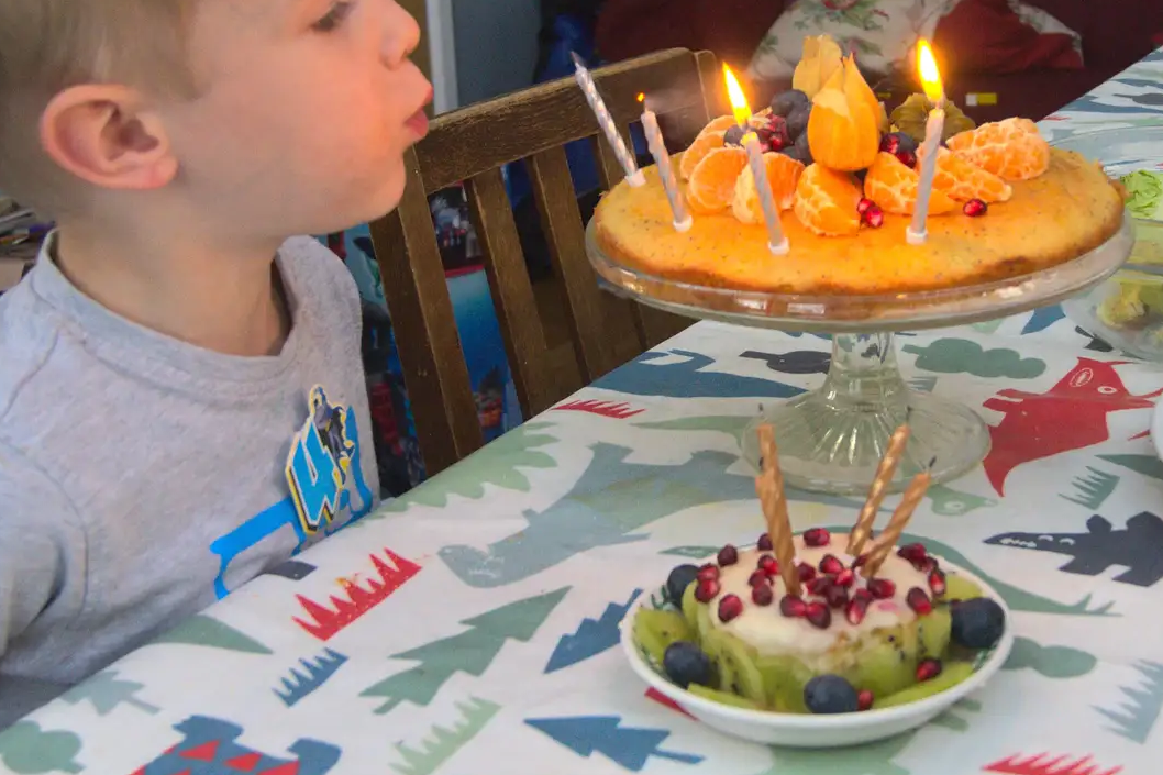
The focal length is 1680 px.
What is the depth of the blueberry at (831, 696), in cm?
66.2
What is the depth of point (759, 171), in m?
0.860
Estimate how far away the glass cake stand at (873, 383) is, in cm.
94.5
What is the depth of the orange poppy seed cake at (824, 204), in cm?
90.9
